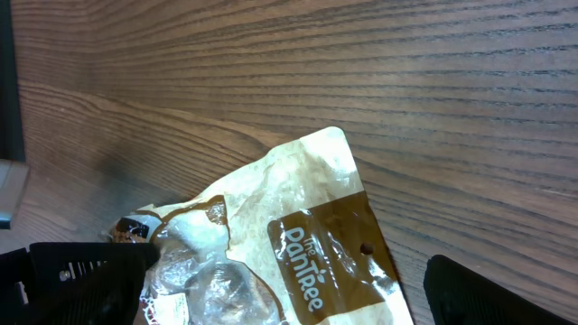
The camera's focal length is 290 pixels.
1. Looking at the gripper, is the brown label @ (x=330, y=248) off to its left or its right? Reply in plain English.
The lateral correction needed for the brown label @ (x=330, y=248) is to the right.
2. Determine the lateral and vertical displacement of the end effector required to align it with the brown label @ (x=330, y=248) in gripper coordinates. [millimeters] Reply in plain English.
To line the gripper up with the brown label @ (x=330, y=248) in its own frame, it should move 27 mm right and 57 mm down.
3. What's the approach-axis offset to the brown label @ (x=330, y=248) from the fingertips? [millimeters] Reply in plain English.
Along where the gripper points, the separation between its tips and the brown label @ (x=330, y=248) is 75 mm.
